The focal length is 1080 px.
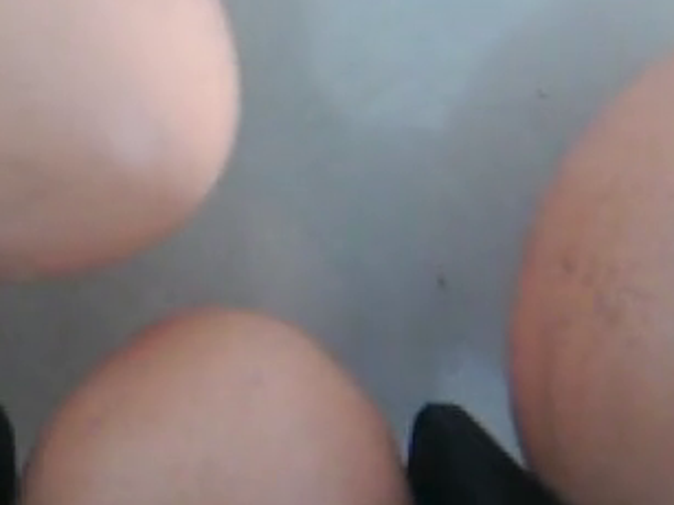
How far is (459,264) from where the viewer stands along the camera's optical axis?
133 millimetres

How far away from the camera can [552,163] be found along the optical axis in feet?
0.433

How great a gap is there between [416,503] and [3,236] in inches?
2.08

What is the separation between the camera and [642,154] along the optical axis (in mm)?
94

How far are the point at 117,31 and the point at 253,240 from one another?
0.050 meters

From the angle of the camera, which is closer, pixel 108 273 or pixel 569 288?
pixel 569 288

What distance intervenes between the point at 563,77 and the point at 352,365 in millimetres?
42

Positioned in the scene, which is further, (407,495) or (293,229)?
(293,229)

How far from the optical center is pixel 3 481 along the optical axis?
0.105 meters

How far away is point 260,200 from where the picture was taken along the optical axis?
12.9cm

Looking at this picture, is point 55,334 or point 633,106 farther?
point 55,334

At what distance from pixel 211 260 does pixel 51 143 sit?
49 mm

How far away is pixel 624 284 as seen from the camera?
3.54 inches

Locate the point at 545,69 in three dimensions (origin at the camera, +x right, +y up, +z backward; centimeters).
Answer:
(2.4, 2.1, -12.9)

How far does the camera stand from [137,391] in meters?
0.098

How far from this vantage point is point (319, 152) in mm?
128

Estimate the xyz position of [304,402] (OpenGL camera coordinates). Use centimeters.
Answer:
(-0.3, -1.4, -10.1)

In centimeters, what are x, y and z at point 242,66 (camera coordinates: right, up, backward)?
(-1.1, 2.2, -12.5)

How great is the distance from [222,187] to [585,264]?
0.049 meters

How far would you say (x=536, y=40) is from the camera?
128mm
